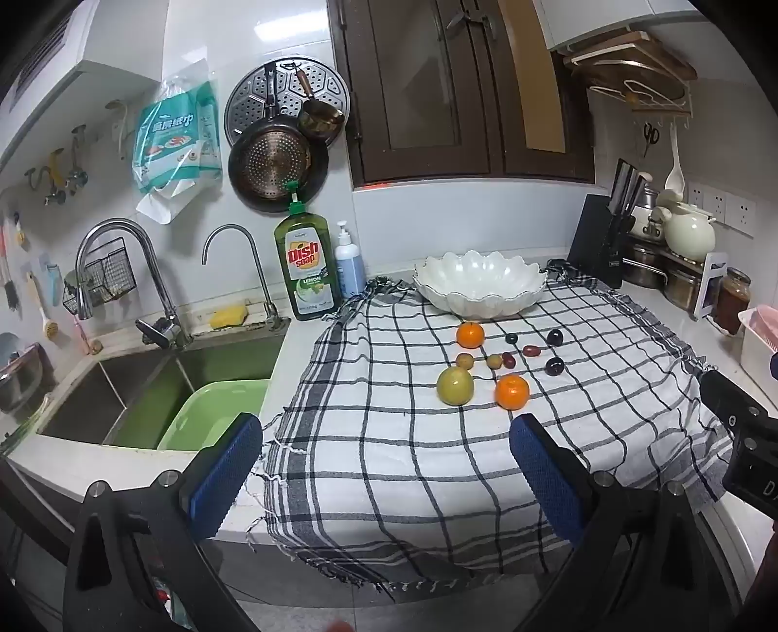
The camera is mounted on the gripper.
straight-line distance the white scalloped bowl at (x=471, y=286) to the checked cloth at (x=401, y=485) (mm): 512
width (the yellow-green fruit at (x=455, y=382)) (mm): 47
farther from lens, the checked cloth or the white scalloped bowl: white scalloped bowl
